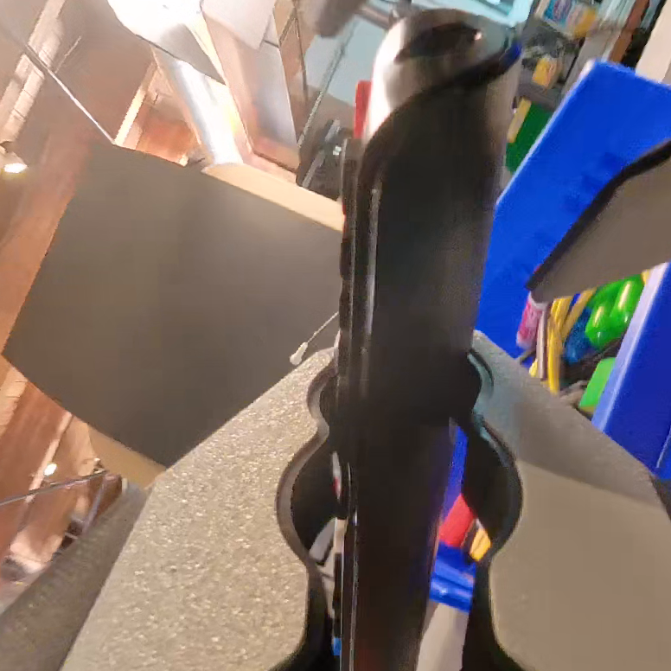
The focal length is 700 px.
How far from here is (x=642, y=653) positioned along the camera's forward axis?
0.065 meters

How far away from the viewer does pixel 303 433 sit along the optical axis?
10.4 centimetres

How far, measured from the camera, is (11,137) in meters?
4.369

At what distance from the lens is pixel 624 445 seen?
8.88 inches

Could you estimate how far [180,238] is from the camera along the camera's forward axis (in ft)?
2.465

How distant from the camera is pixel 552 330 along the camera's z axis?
0.389m

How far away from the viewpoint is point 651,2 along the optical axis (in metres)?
2.049

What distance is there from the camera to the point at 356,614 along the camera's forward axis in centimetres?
13.4
